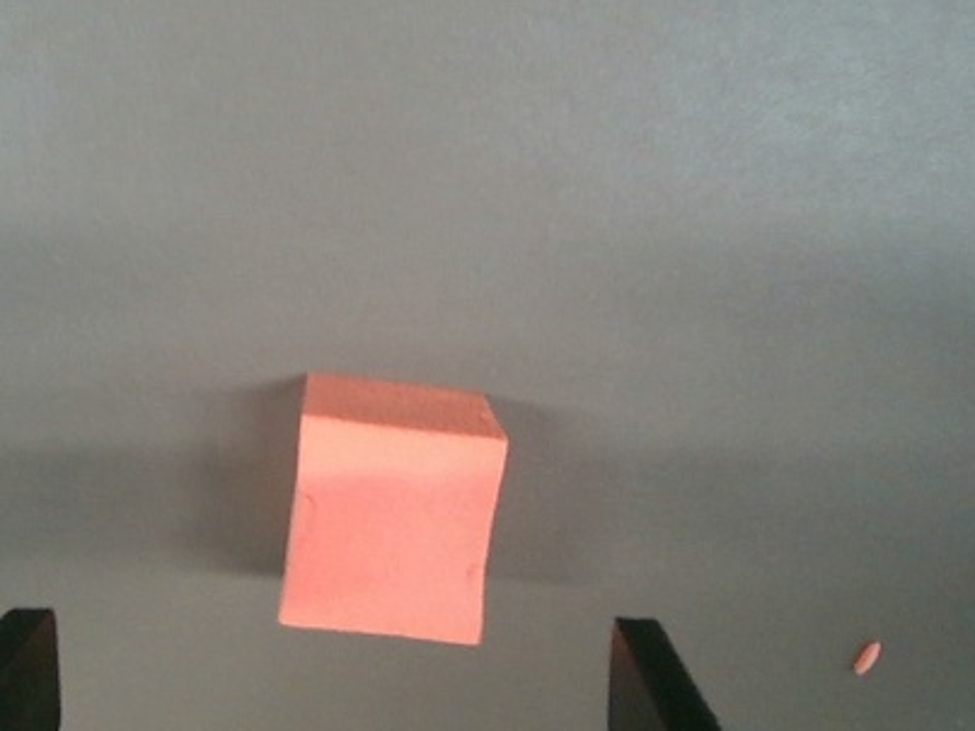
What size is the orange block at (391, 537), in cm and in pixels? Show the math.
Real span ≈ 7.7 cm
Endpoints: (382, 633), (408, 385)
Apparent span = sqrt((408 - 382)^2 + (633 - 385)^2) = 249 px
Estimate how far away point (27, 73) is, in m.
0.295
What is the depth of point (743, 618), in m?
0.336
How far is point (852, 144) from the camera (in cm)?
31.2
